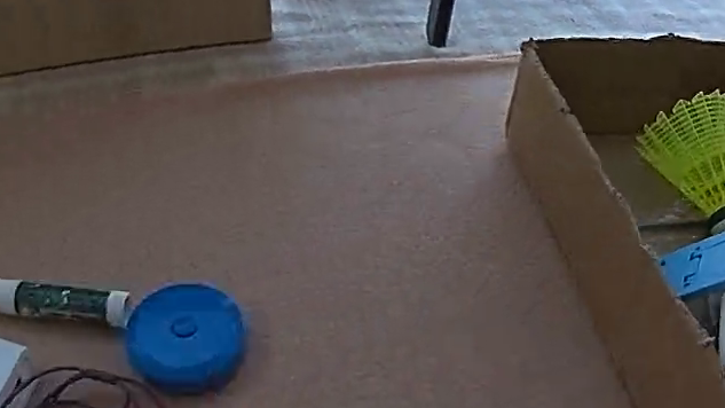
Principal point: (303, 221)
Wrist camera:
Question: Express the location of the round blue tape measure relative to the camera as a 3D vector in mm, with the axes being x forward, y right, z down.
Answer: (279, -52, 41)

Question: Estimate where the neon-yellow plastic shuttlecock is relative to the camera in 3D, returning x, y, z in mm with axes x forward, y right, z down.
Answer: (325, 193, -49)

